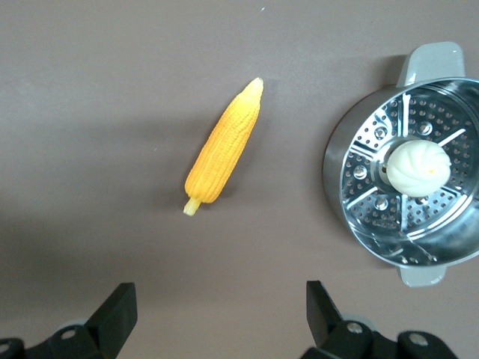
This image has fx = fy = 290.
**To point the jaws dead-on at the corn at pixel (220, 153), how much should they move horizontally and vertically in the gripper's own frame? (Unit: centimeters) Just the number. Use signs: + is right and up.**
-1.4, 7.0

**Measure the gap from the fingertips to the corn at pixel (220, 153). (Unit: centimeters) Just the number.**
23.4

